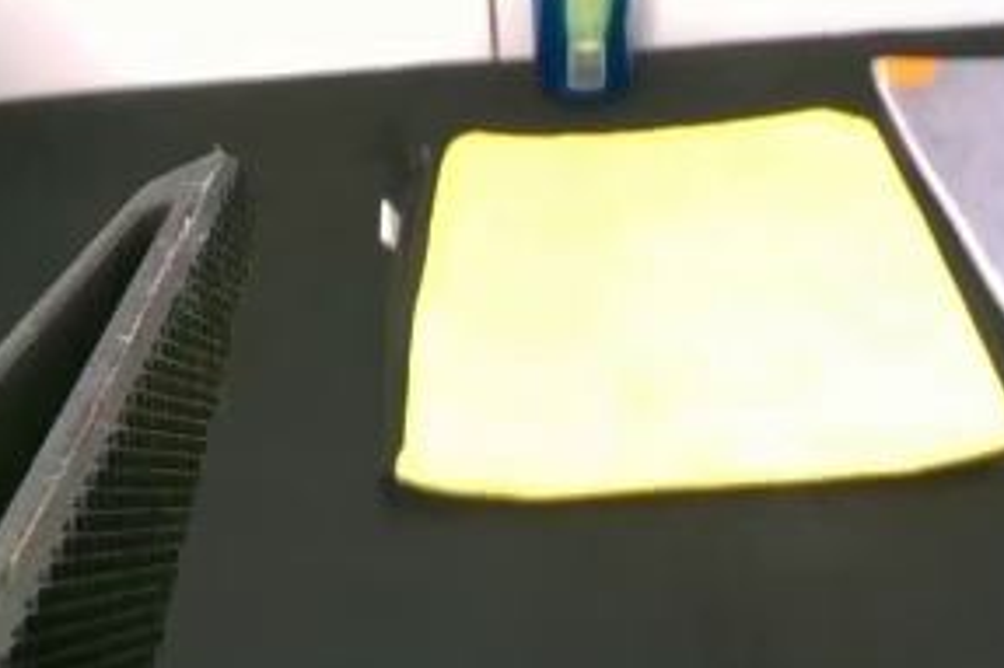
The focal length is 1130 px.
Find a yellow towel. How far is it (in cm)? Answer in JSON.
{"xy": [694, 327], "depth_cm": 59.4}
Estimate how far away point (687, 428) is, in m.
0.538
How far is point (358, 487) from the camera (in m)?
0.523
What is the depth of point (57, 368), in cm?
9.4
